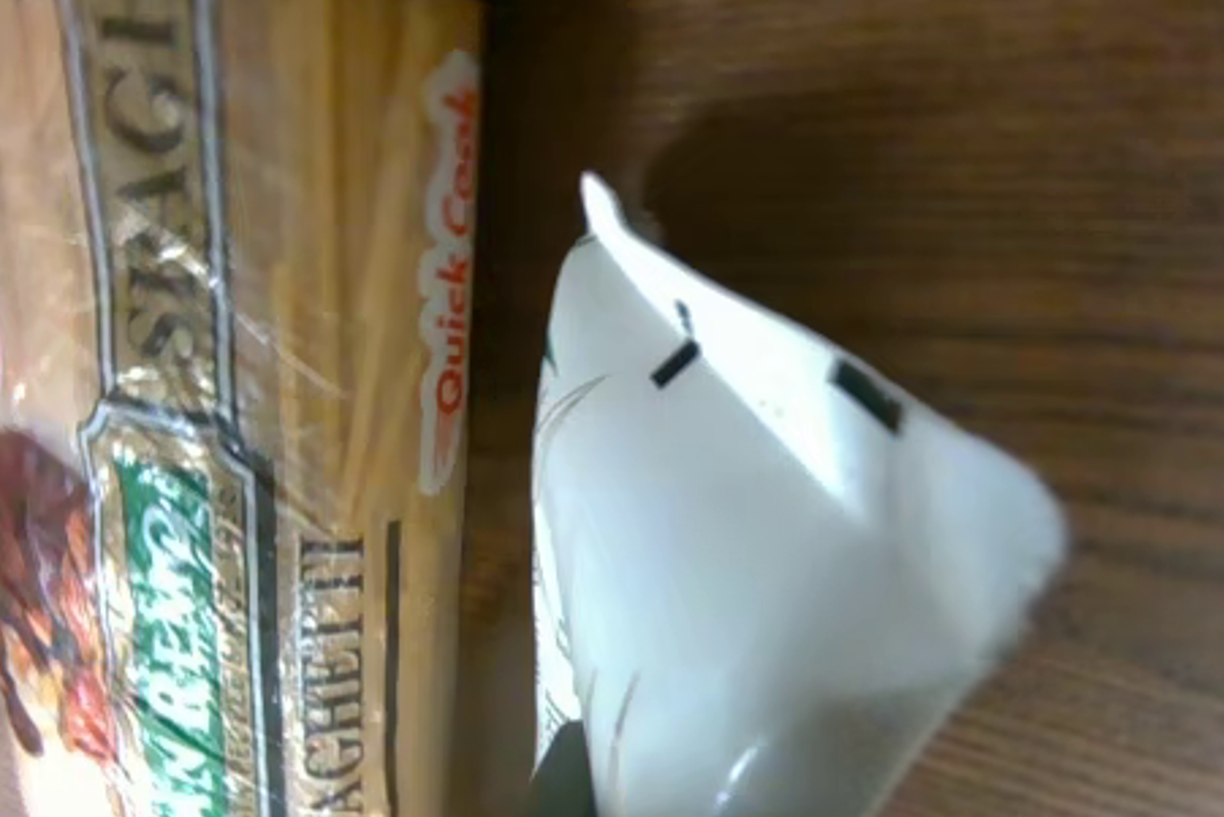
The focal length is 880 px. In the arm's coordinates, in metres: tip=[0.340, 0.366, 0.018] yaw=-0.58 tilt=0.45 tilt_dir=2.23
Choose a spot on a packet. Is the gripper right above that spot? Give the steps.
Packet: at (185, 128)
Where the gripper would land: (743, 662)
Error right in the picture ≈ -0.048 m
Error up in the picture ≈ 0.066 m
Picture right, in the arm's axes = (cos(yaw), sin(yaw)) = (cos(-0.58), sin(-0.58)) = (0.836, -0.548)
Picture up, in the arm's axes = (-sin(yaw), cos(yaw)) = (0.548, 0.836)
Move = error right × picture right + error up × picture up = -0.048 × (0.836, -0.548) + 0.066 × (0.548, 0.836) = (-0.004, 0.081) m
Target = tip + move = (0.340, 0.366) + (-0.004, 0.081) = (0.336, 0.447) m
Length of the move = √((-0.004)² + 0.081²) = 0.081 m
Lined up (within 0.02 m)? 0.081 ≥ 0.02, so no
